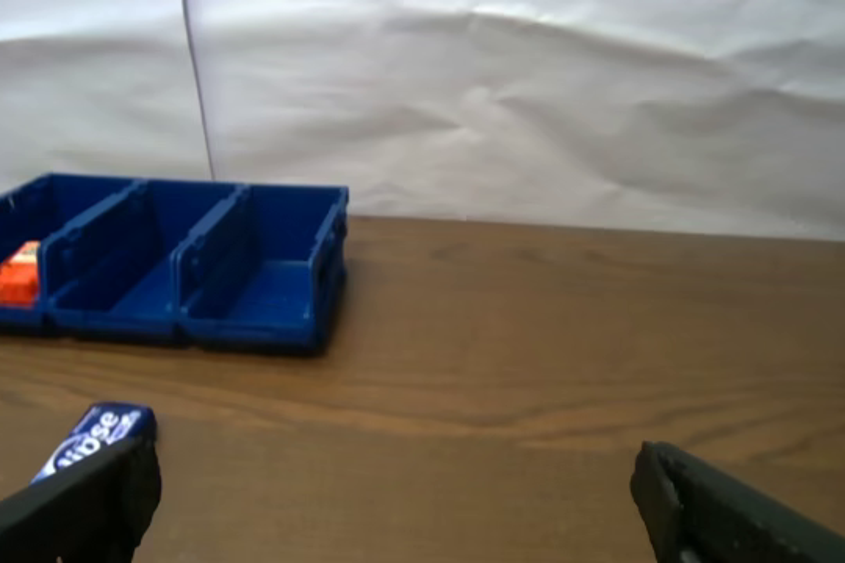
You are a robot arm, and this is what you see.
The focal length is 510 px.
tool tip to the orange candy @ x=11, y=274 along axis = 27.6 cm.
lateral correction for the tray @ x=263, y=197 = Left.
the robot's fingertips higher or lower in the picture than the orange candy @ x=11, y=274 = Lower.
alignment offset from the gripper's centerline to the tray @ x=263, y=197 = Left by 13.6 cm and down by 8.0 cm.
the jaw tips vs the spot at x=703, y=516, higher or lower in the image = Higher.
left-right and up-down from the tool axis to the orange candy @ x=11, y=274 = Left by 31.0 cm and down by 10.6 cm.
